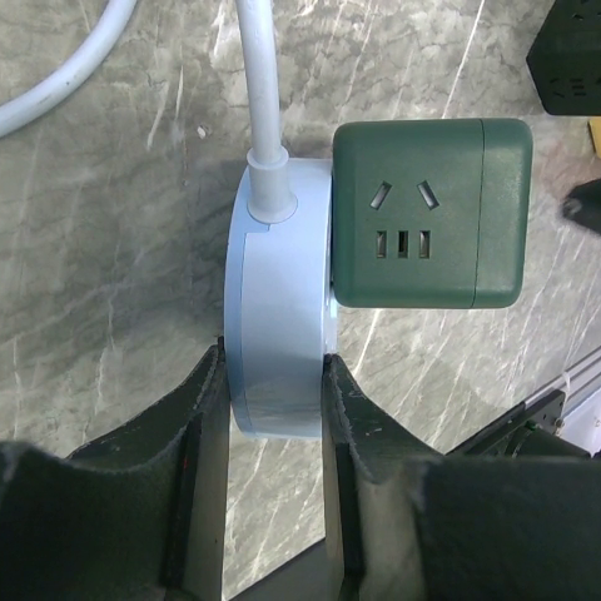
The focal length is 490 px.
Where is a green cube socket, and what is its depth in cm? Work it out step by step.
Location: (431, 194)
Endpoints: (431, 120), (431, 307)
Apparent span = 307 - 120 = 187 px
True span ≈ 5.4 cm
Distance = focal length · true span / apparent span = 490 · 5.4 / 187 = 14.1 cm
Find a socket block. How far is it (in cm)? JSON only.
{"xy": [597, 53], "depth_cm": 28.7}
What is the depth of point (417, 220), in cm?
14.2
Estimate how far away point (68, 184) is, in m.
0.161
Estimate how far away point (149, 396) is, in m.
0.205
